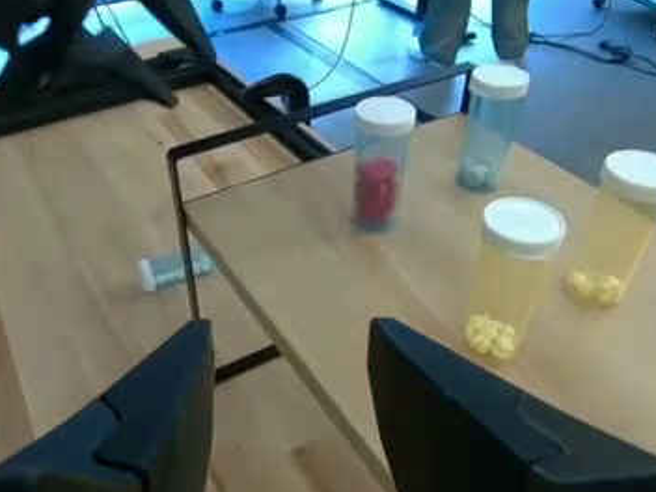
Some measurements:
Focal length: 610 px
State the up/down offset of the white-capped blue bottle at pixel (x=498, y=86) from the gripper's pointing line in the end effector's frame. Use inches. Format: JSON Count down as positive.

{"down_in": -0.9}

What left-right shift would put the TCP in line with the yellow bottle at pixel (x=643, y=179)? Use inches. Format: JSON Use signs: + is left.

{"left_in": -5.3}

Is the white-capped blue bottle at pixel (x=498, y=86) right of the gripper or left of it? Format: JSON

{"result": "right"}

remaining TCP advance to the yellow bottle at pixel (x=643, y=179)? Use inches. Format: JSON

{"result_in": 4.6}

How far does the hand have to reach forward to get level with the white-capped blue bottle at pixel (x=498, y=86)? Use inches. Format: JSON

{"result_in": 7.7}

